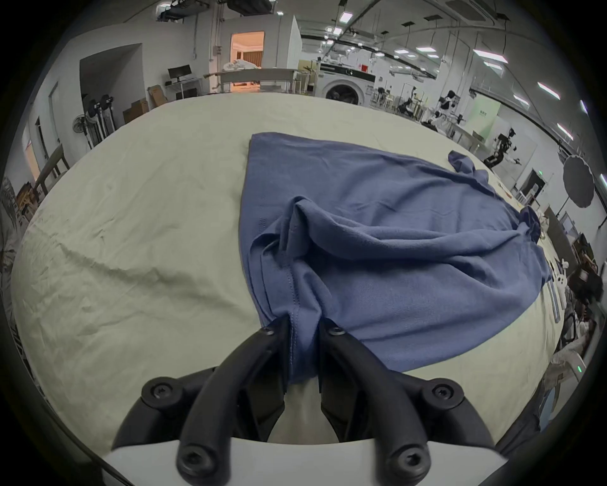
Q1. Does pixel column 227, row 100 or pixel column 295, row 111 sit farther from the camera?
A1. My answer is pixel column 227, row 100.

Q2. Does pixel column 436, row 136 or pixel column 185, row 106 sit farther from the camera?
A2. My answer is pixel column 436, row 136.

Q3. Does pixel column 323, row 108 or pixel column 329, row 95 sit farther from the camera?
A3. My answer is pixel column 329, row 95.

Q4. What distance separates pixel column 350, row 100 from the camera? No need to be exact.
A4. I'd say 60 in.

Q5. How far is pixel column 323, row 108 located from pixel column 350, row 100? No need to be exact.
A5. About 63 in apart.

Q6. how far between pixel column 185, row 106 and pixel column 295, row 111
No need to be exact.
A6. 19 in or so.

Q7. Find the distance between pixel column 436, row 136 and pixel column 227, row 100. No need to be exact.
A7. 39 in or so.

